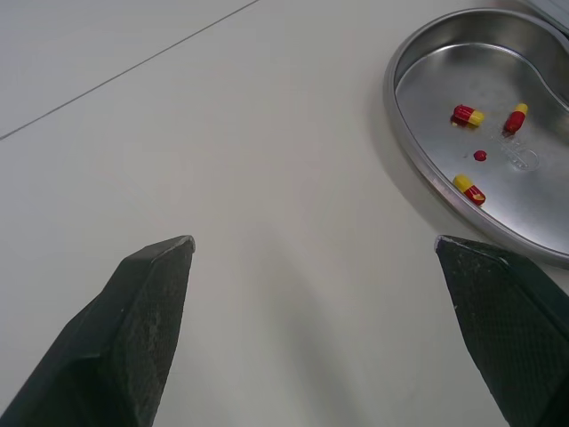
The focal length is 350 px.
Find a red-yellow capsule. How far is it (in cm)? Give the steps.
Pixel: (460, 181)
Edge pixels: (456, 175), (482, 202)
Size in pixels = √((482 - 456)² + (202 - 175)²) = 37 px
True size ≈ 2.0 cm
Depth = focal length × true size / size in pixels = 350 × 2.0 / 37 = 18.9 cm
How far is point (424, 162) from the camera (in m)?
0.184
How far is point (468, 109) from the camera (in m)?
0.209
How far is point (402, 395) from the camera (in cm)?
15.3
